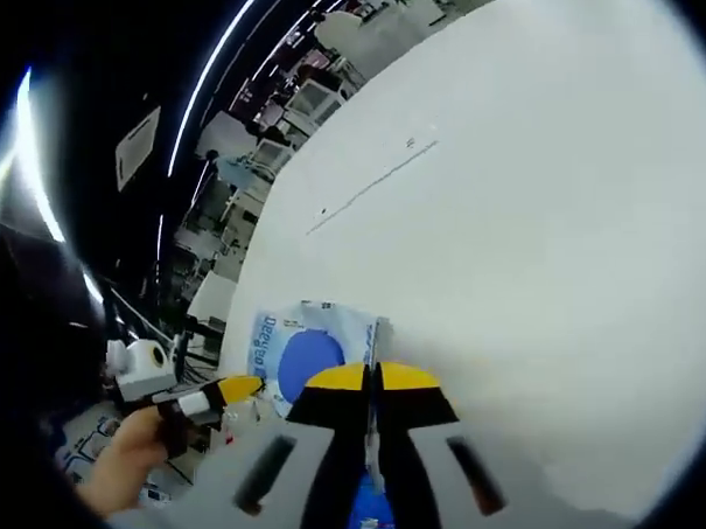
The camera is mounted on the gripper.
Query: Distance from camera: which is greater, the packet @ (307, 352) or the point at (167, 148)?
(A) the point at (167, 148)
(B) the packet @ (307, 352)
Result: A
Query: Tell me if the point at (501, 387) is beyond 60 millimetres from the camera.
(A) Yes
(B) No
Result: A
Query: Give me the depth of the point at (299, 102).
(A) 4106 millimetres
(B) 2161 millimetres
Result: B
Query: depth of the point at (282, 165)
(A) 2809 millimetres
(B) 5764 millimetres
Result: A
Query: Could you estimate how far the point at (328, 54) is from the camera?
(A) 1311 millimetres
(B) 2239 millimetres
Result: B
